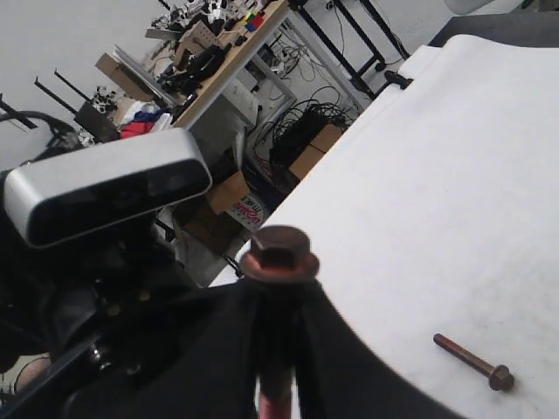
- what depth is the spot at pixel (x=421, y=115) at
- 61.7 centimeters
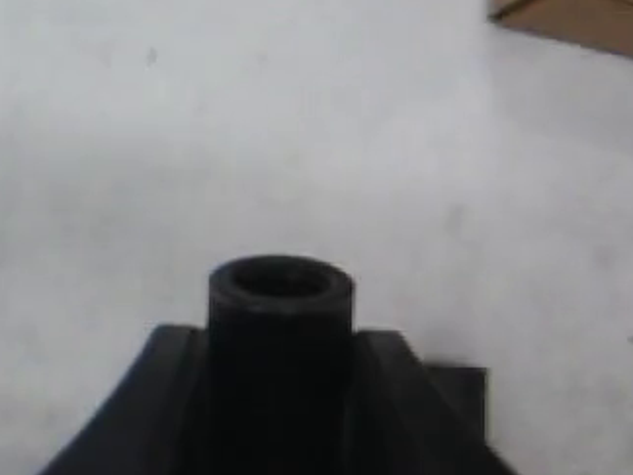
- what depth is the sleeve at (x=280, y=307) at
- 10.4 centimeters
